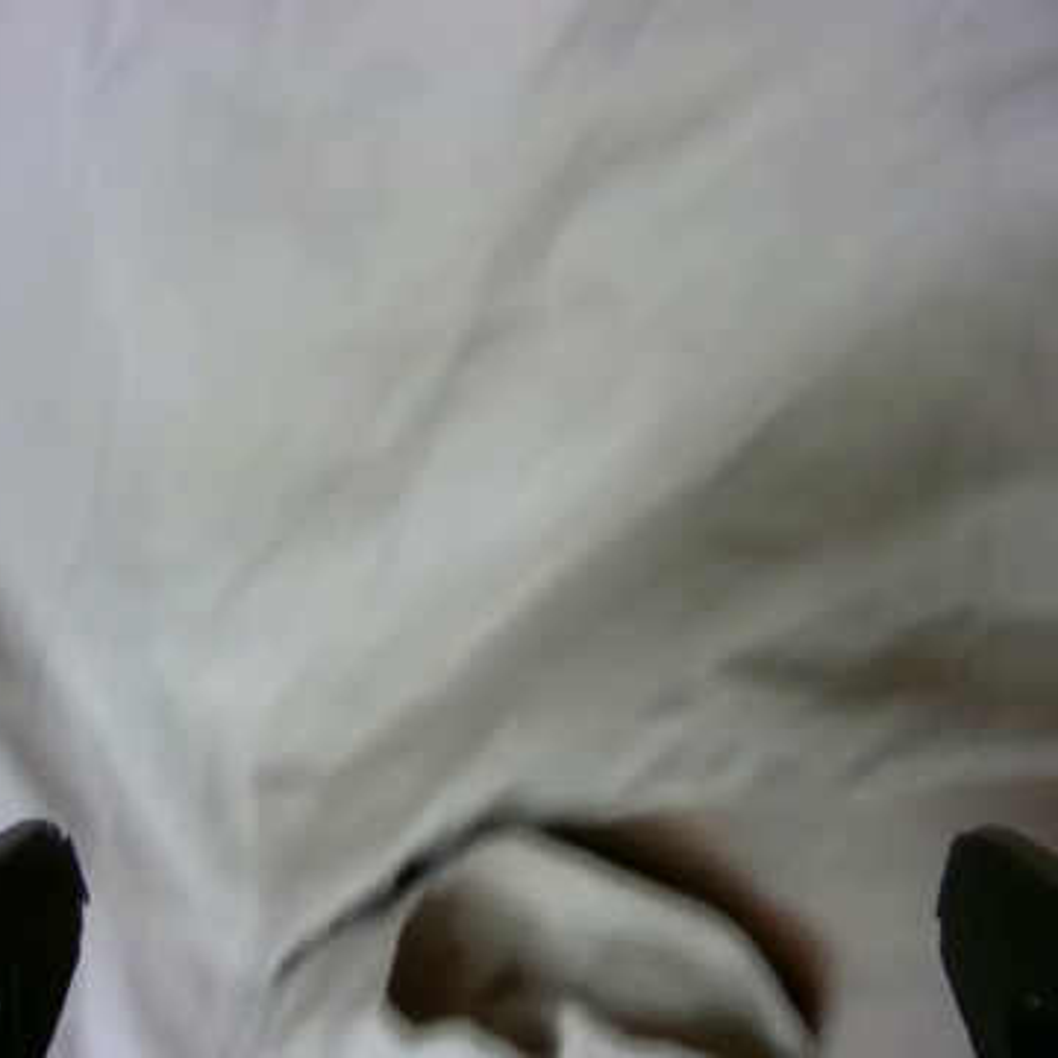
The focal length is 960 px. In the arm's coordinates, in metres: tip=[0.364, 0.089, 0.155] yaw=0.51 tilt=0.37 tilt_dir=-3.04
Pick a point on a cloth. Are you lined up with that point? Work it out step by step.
Cloth: at (395, 415)
Spot straight below the gripper: (727, 494)
Error right in the image ≈ -0.094 m
Error up in the image ≈ 0.014 m
Image right, in the arm's axes = (cos(yaw), sin(yaw)) = (cos(0.51), sin(0.51)) = (0.873, 0.488)
Image up, in the arm's axes = (-sin(yaw), cos(yaw)) = (-0.488, 0.873)
Move = error right × image right + error up × image up = -0.094 × (0.873, 0.488) + 0.014 × (-0.488, 0.873) = (-0.089, -0.034) m
New position = tip + move = (0.364, 0.089) + (-0.089, -0.034) = (0.275, 0.055) m
Length of the move = √((-0.089)² + (-0.034)²) = 0.095 m
Lined up (within 0.02 m)? 0.095 ≥ 0.02, so no
